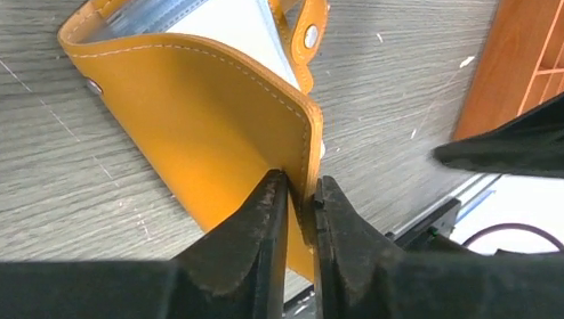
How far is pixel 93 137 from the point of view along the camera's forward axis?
0.163 meters

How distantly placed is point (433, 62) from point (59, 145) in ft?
0.911

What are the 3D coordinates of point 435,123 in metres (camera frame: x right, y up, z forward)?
(0.132, 0.031, 0.416)

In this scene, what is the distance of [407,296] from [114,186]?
0.160m

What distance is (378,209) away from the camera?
1.286 feet

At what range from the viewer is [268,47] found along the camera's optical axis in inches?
7.33

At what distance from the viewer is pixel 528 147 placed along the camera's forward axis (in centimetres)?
15.8

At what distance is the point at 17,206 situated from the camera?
0.503 ft

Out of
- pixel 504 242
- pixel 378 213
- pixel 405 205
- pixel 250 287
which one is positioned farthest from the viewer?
pixel 504 242

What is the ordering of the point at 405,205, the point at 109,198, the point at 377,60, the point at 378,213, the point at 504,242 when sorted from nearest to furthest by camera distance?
the point at 109,198, the point at 377,60, the point at 378,213, the point at 405,205, the point at 504,242

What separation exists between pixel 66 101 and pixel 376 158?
23.6 centimetres

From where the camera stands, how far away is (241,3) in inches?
6.52

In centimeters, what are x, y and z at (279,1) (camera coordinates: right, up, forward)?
(-0.1, 6.4, 19.6)

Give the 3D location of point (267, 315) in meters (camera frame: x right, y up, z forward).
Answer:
(-0.002, -0.026, 0.084)

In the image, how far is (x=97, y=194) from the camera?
17.5 cm

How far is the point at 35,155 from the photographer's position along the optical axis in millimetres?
150

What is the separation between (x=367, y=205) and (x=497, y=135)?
0.197 m

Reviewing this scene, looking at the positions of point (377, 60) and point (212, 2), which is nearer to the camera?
point (212, 2)

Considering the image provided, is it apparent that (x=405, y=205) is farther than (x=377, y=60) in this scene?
Yes

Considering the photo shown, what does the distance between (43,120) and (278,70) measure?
88 mm

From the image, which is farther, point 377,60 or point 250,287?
point 377,60

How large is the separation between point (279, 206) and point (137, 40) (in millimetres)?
54

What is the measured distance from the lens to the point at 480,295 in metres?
0.033
